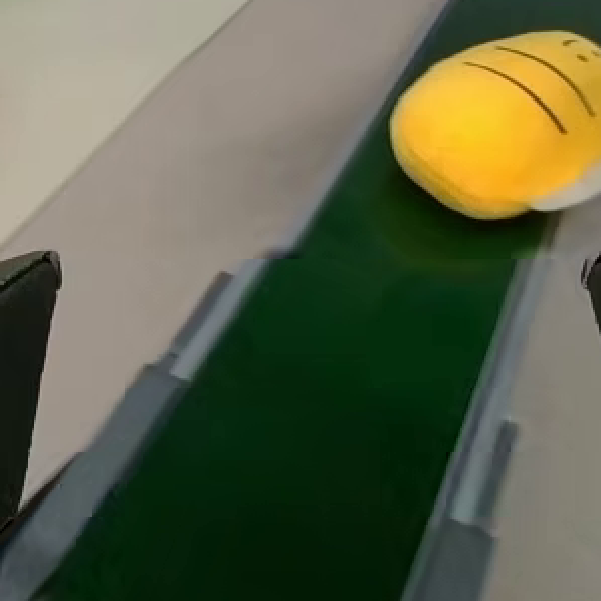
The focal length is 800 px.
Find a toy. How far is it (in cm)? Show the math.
Location: (513, 123)
Edges: (470, 49), (556, 192)
Size in pixels = √((556 − 470)² + (192 − 49)²) = 167 px
Physical size ≈ 6.4 cm
Distance from the camera = focal length × physical size / size in pixels = 800 × 6.4 / 167 = 30.7 cm
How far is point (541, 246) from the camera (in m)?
0.294
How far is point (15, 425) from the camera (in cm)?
8.4
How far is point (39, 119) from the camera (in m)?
0.417
